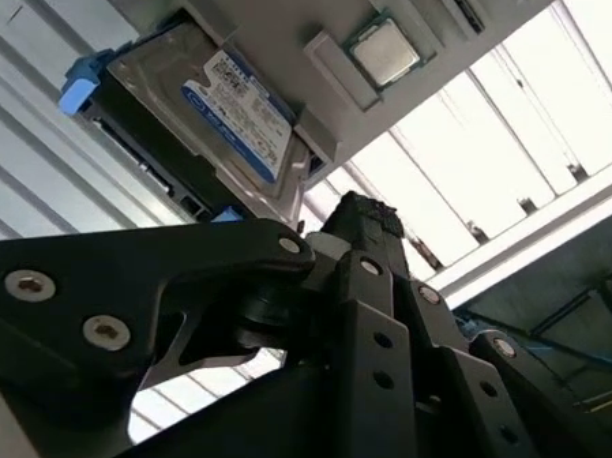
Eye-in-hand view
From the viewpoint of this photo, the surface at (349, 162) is 38 cm away.
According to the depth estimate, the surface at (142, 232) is 10 cm from the camera.
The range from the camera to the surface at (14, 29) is 35 cm.
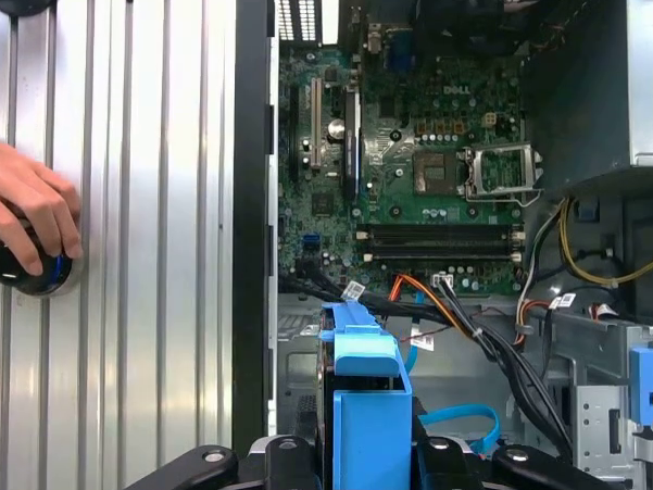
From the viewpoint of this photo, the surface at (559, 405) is 41 cm away.
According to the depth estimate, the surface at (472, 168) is 42 cm from the camera.
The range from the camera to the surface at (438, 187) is 42 cm.
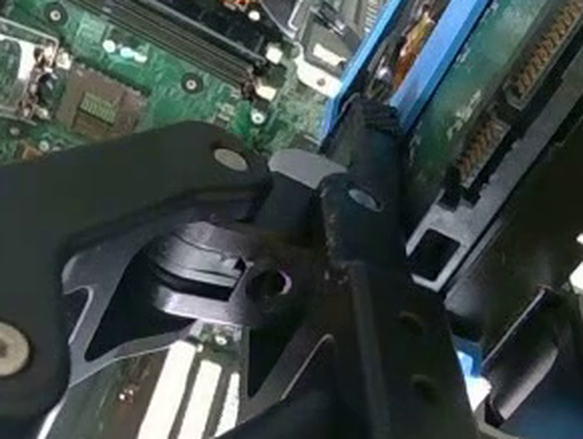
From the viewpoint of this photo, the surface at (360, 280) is 9 cm away.
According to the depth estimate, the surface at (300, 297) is 11 cm from the camera.
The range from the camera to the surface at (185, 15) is 39 cm.
